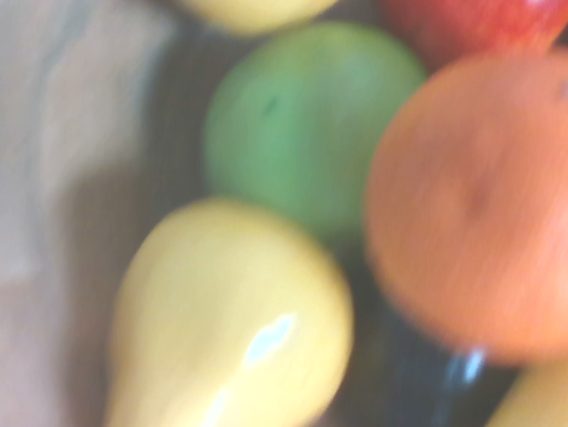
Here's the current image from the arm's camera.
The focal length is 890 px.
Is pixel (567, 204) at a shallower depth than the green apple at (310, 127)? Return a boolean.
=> True
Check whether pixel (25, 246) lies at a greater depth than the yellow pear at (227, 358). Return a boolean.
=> True
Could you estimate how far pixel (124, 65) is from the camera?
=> About 291 mm
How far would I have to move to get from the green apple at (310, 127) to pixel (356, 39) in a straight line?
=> About 33 mm
